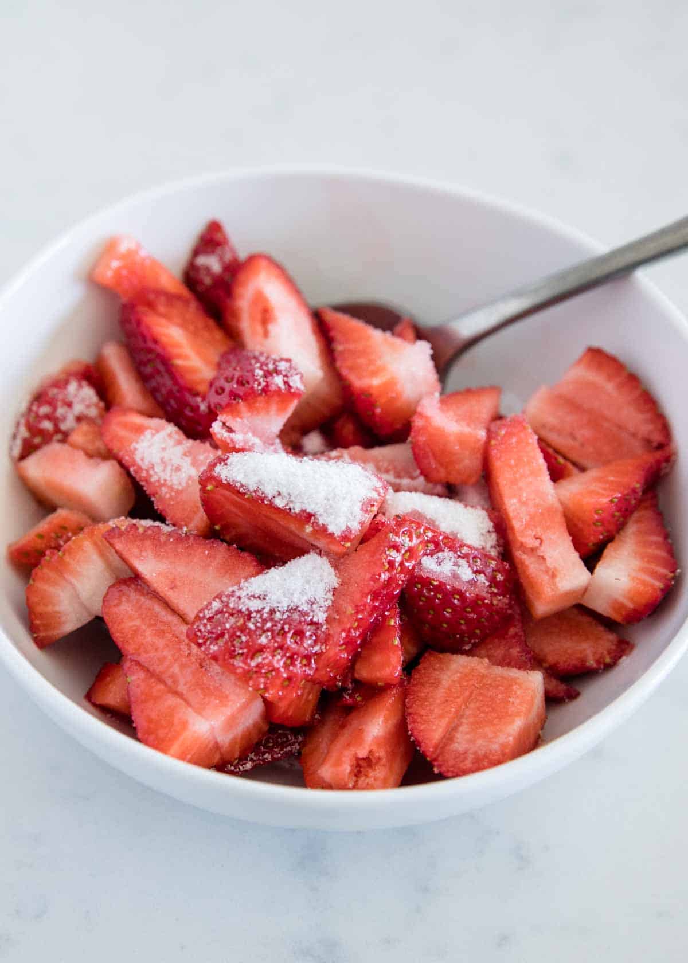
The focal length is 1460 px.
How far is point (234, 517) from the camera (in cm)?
28.8
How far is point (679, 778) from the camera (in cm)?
30.9
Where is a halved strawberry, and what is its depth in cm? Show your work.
Location: (534, 519)
Opposite edges: (503, 419), (559, 610)
Apparent span = sqrt((559 - 503)^2 + (610 - 419)^2) = 199 px
True span: about 4.1 cm
Distance from the camera = focal length * true span / apparent span = 1460 * 4.1 / 199 = 30.1 cm
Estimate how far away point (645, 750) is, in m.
0.312
